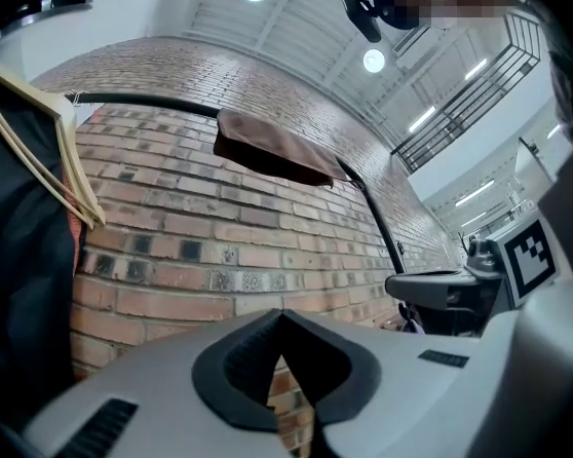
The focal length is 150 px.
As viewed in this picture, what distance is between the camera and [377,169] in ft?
4.822

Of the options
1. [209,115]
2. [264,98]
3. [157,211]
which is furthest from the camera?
[264,98]

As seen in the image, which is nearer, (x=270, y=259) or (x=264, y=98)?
(x=270, y=259)

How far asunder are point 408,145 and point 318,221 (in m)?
4.310

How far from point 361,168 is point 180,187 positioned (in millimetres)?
1281

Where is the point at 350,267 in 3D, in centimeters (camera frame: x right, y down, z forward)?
(24.2, 14.5, 55.2)

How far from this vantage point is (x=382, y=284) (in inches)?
24.17

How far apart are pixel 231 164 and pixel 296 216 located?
11.06 inches

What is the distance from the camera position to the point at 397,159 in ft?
10.798

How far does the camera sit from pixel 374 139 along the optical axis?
110.37 inches

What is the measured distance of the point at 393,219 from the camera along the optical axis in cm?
105.2

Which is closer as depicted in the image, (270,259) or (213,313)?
(213,313)

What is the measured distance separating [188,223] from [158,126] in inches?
16.53

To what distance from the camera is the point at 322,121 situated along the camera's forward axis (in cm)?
131.6

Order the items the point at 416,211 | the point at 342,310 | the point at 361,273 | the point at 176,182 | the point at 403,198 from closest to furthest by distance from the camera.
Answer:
the point at 176,182 → the point at 342,310 → the point at 361,273 → the point at 403,198 → the point at 416,211

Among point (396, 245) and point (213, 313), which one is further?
point (396, 245)

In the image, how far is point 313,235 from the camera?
52.6cm

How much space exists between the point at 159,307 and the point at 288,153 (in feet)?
1.269

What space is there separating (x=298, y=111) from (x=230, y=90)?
584 mm

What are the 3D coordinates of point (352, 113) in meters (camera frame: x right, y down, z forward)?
(1.808, -3.119, 3.448)

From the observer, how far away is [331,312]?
0.423 m

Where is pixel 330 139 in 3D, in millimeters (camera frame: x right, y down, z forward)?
(355, -724, 1126)

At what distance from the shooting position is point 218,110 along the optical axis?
25.7cm
